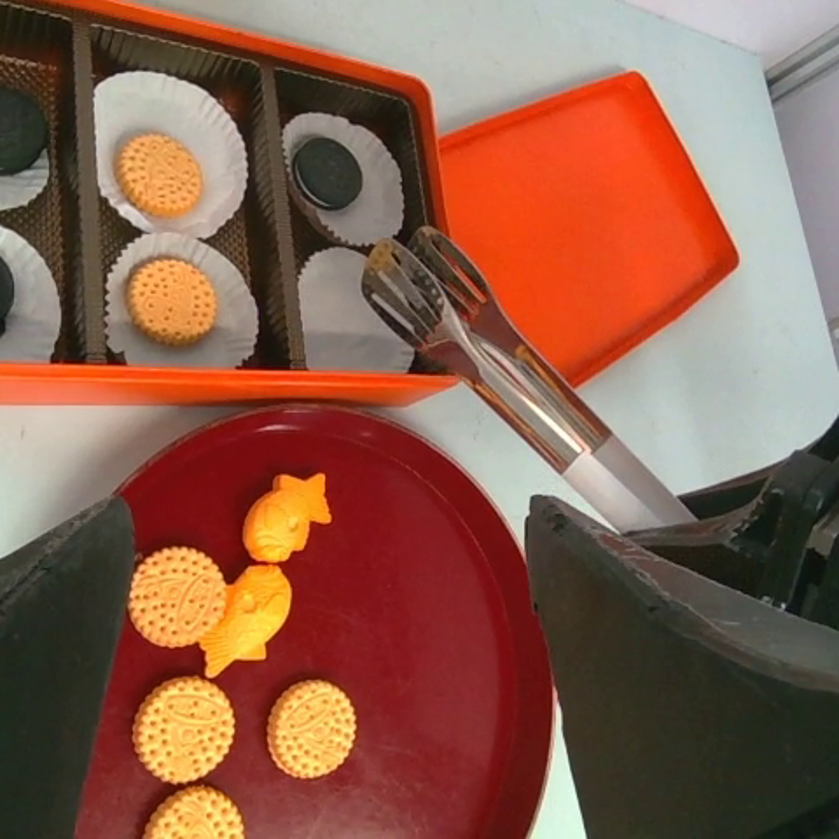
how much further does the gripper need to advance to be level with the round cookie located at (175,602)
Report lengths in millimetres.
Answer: 85 mm
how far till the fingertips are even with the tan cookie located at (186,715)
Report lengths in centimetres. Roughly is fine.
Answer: 4 cm
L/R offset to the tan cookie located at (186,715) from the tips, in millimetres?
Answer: left 70 mm
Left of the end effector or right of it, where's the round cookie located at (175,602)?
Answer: left
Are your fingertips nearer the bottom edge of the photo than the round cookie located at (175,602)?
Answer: no
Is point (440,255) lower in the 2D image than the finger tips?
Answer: no
